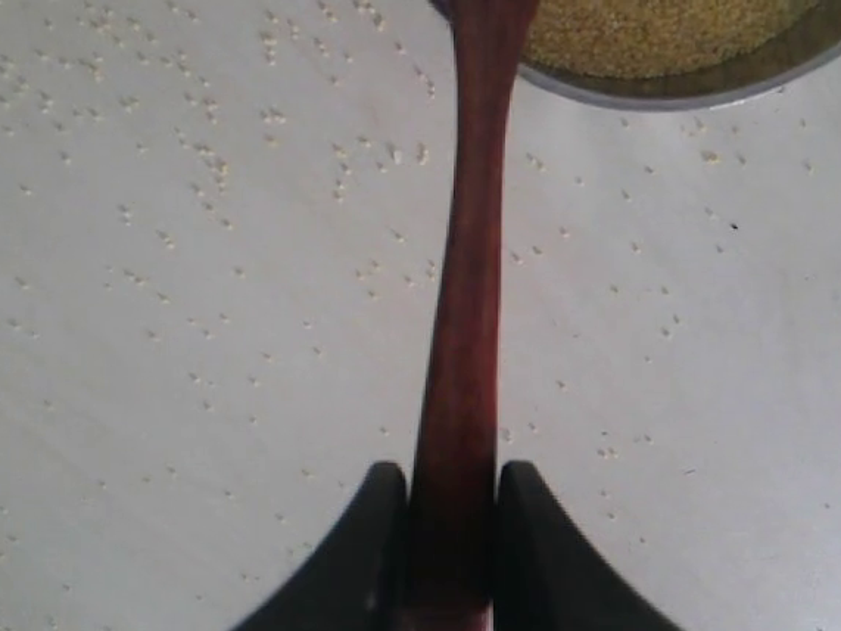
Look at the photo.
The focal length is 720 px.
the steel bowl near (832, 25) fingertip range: 13.9 centimeters.
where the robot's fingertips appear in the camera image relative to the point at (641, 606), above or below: Above.
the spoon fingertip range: 1.8 centimeters.
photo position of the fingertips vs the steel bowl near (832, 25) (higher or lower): Lower.
